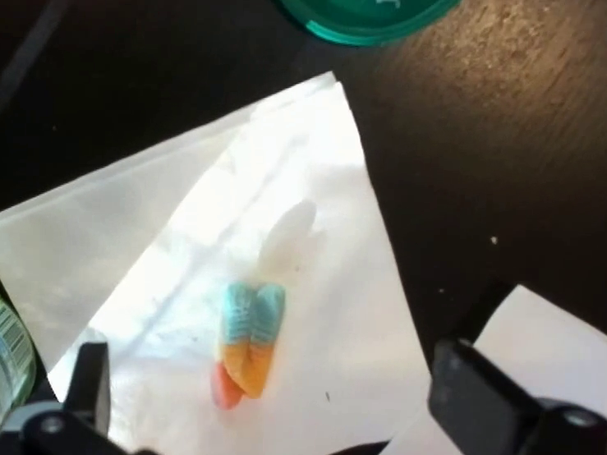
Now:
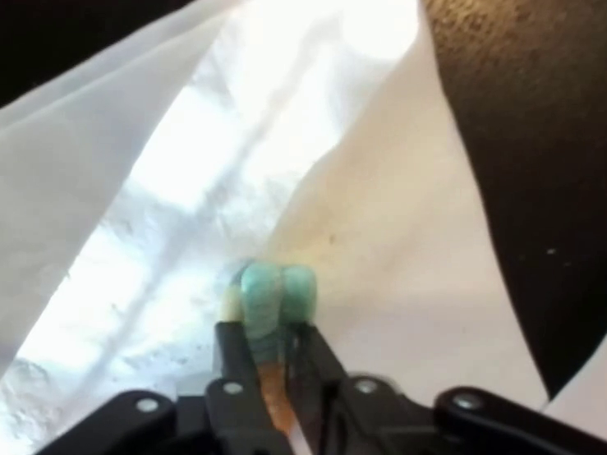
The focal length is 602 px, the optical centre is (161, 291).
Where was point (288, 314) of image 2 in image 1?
[265, 314]
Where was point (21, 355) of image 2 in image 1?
[91, 324]
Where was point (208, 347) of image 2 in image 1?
[213, 332]
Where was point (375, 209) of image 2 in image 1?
[326, 252]
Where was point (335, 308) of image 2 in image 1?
[297, 311]
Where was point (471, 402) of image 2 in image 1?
on the gripper
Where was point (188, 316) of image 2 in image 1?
[200, 310]
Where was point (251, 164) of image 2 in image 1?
[249, 217]
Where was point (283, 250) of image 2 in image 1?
[264, 272]
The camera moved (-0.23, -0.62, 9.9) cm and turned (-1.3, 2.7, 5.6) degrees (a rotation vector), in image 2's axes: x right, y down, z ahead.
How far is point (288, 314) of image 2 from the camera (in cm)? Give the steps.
In image 1: (265, 314)
Lens distortion: small
With the camera's turn undone = (265, 314) rotated by (1.3, -2.7, -5.6) degrees = (237, 291)
Shift in x = 237 - 288 = -51 px
Pixels from centre = 237 - 161 = 76 px
Depth = (focal length * move right - pixels from centre * move ahead) / shift = (602 * (-0.23) - 76 * 9.9) / (-51) = (-138.46 - 752.4) / (-51) = -890.86 / (-51) = 17.5 cm
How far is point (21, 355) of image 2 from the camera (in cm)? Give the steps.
In image 1: (91, 324)
Lens distortion: small
With the camera's turn undone = (91, 324) rotated by (1.3, -2.7, -5.6) degrees = (65, 319)
Shift in x = 65 - 21 = 44 px
Pixels from centre = 65 - 161 = -96 px
Depth = (focal length * move right - pixels from centre * move ahead) / shift = (602 * (-0.23) - (-96) * 9.9) / 44 = (-138.46 - (-950.4)) / 44 = 811.94 / 44 = 18.5 cm
